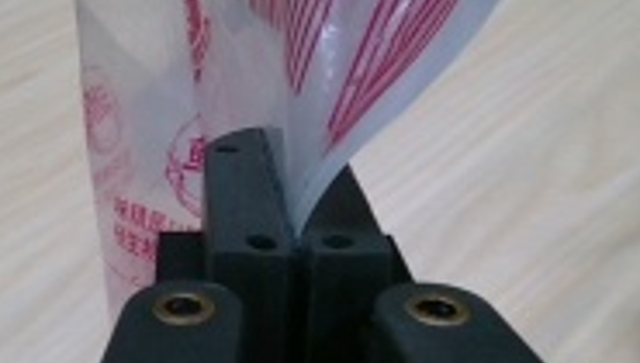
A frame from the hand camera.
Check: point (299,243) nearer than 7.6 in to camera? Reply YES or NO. YES
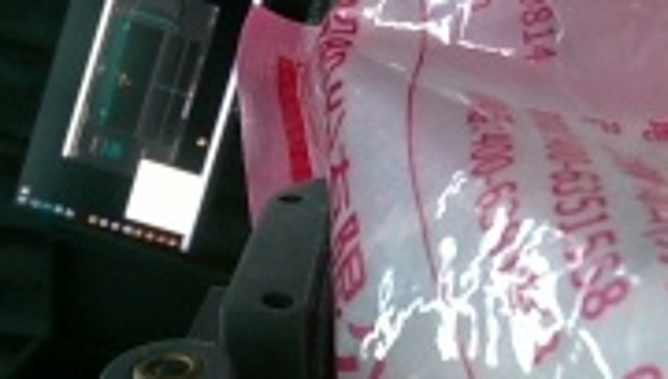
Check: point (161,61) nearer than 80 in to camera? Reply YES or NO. YES
